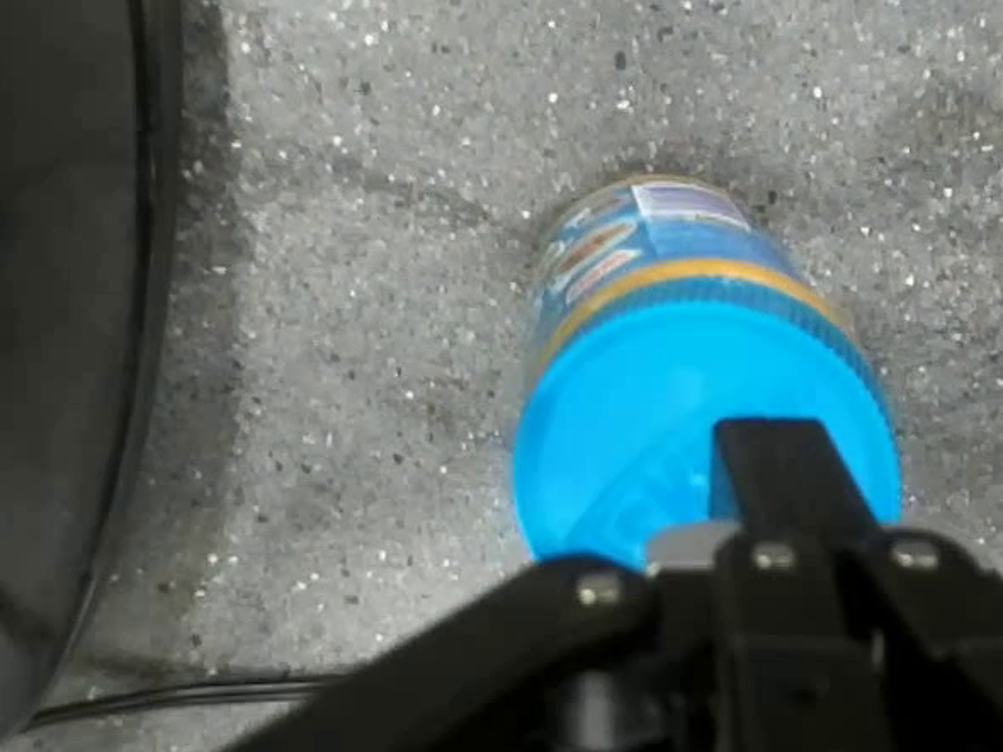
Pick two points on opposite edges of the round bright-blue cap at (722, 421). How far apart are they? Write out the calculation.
Physical size ≈ 6.7 cm
Edges: (514, 459), (877, 394)
Size in the image = √((877 − 514)² + (459 − 394)²) = 369 px
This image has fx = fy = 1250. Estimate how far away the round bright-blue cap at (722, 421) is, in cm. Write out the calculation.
Distance from the camera = focal length × physical size ÷ size in the image = 1250 × 6.7 ÷ 369 = 22.7 cm
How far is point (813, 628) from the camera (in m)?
0.112
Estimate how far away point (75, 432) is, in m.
0.300
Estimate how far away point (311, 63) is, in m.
0.331
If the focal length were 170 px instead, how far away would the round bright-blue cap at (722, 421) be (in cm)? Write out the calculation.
Distance from the camera = focal length × physical size ÷ size in the image = 170 × 6.7 ÷ 369 = 3.1 cm
